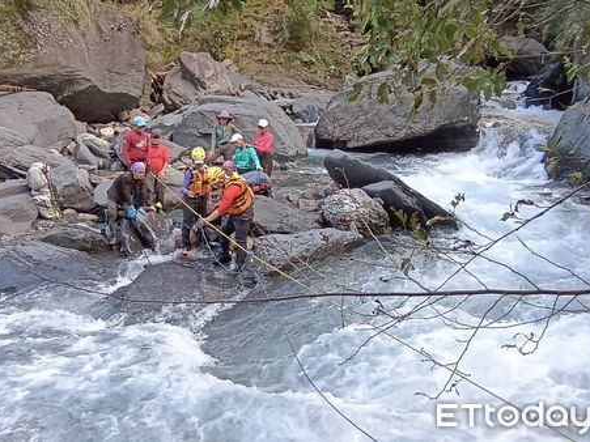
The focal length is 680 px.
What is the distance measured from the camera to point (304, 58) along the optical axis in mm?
21353

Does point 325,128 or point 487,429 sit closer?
point 487,429

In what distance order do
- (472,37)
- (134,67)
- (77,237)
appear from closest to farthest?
(472,37), (77,237), (134,67)

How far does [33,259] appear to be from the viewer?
770 centimetres

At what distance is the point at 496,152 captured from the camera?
1331cm

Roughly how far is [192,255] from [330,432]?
12.4ft

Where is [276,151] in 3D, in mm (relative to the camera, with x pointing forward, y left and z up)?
(12964, 350, 1335)

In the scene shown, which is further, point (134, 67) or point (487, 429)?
point (134, 67)

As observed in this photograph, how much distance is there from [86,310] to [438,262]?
13.0ft

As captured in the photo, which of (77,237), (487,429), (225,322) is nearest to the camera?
(487,429)

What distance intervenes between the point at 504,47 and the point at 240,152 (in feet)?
24.1

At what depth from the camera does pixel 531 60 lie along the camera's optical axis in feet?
64.6

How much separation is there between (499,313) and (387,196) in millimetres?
3207

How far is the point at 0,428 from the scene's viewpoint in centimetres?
491

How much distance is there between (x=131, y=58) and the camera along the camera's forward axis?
49.3 ft

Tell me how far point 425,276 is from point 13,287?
4.54 m

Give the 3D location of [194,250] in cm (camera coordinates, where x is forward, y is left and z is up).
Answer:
(825, 123, -36)

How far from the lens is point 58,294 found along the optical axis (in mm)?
7252

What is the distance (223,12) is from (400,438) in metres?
3.62

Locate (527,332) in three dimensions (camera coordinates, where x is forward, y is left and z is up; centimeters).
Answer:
(603, -205, -99)

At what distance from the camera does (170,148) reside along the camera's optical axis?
1220 cm

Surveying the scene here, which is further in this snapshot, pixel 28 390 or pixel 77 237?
pixel 77 237

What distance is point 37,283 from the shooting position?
741 cm
